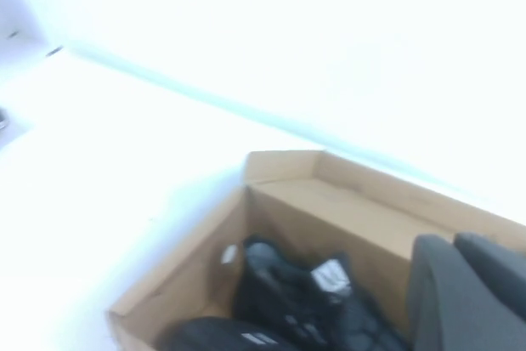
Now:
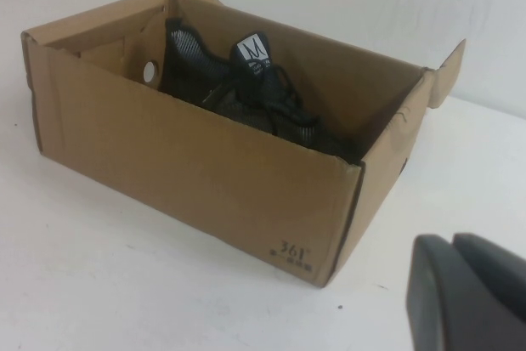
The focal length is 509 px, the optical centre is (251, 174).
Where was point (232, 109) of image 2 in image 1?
[314, 337]
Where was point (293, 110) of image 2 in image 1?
[378, 345]
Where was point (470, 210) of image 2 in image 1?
out of view
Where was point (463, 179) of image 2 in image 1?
out of view
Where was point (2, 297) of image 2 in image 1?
out of view
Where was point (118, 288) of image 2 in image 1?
out of view
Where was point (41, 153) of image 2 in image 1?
out of view
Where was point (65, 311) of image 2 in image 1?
out of view
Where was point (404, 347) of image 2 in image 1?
out of view
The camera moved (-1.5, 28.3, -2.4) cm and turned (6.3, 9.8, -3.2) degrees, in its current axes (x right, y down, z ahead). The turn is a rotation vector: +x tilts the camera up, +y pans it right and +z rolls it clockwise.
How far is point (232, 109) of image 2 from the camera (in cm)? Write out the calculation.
Same point in image 1: (314, 337)
Lens distortion: small
Corrected for the turn = (314, 337) rotated by (-6.3, -9.8, 3.2) degrees = (216, 401)
Shift in y = 401 - 109 = 292 px
Pixels from centre = 401 - 174 = 227 px
Depth = (focal length × move down - pixels from centre × move ahead) / shift = (509 × 28.3 - 227 × (-2.4)) / 292 = (14404.7 - (-544.8)) / 292 = 14949.5 / 292 = 51.2 cm
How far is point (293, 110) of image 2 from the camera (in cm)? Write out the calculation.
Same point in image 1: (378, 345)
Lens distortion: small
Corrected for the turn = (378, 345) rotated by (-6.3, -9.8, 3.2) degrees = (281, 409)
Shift in y = 409 - 110 = 299 px
Pixels from centre = 409 - 174 = 235 px
Depth = (focal length × move down - pixels from centre × move ahead) / shift = (509 × 28.3 - 235 × (-2.4)) / 299 = (14404.7 - (-564)) / 299 = 14968.7 / 299 = 50.1 cm
